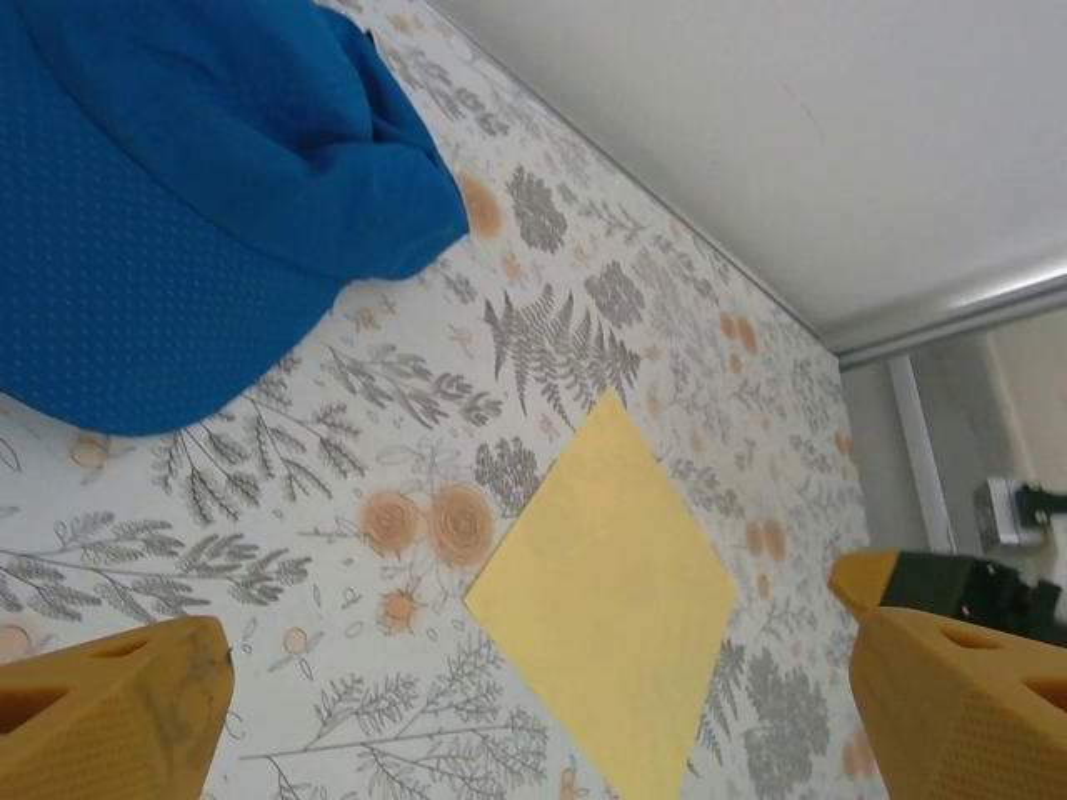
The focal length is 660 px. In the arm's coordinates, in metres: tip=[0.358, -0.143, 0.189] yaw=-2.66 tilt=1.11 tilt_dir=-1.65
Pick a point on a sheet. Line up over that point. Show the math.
Sheet: at (609, 600)
Spot straight below the gripper: (134, 673)
Error right in the picture: about 0.250 m
Error up in the picture: about 0.043 m
Picture right, in the arm's axes = (cos(yaw), sin(yaw)) = (cos(-2.66), sin(-2.66)) = (-0.886, -0.463)
Picture up, in the arm's axes = (-sin(yaw), cos(yaw)) = (0.463, -0.886)
Move = error right * picture right + error up * picture up = 0.250 * (-0.886, -0.463) + 0.043 * (0.463, -0.886) = (-0.202, -0.154) m
New position = tip + move = (0.358, -0.143) + (-0.202, -0.154) = (0.156, -0.297) m
Length of the move = sqrt((-0.202)^2 + (-0.154)^2) = 0.254 m
Lined up already (within 0.02 m)? 0.254 >= 0.02, so no
